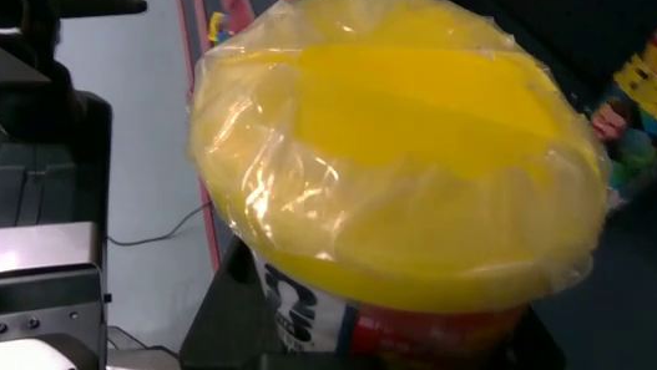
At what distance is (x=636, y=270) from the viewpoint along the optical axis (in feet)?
1.131

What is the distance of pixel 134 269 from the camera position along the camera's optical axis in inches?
43.57

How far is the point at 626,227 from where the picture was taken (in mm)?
373

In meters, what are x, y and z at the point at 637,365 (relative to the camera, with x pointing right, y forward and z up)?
(0.213, 0.292, -0.125)

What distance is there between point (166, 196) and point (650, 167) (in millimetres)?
1180

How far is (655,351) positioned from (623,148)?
14.7 cm

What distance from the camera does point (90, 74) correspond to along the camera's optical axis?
1494 millimetres

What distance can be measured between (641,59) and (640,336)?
0.202 meters

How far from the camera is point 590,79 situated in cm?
43.1

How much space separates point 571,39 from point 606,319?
11.61 inches

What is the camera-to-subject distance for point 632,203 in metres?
0.388

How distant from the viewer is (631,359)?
0.294 metres

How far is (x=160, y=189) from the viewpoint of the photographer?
123.8cm

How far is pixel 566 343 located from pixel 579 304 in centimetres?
3.8

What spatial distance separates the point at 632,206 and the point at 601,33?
0.174 meters

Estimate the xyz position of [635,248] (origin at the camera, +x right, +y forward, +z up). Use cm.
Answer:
(26.2, 36.0, -5.4)

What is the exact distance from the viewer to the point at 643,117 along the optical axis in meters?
0.297

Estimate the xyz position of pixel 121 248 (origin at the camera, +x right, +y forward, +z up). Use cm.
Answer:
(-58.7, 113.6, -18.1)
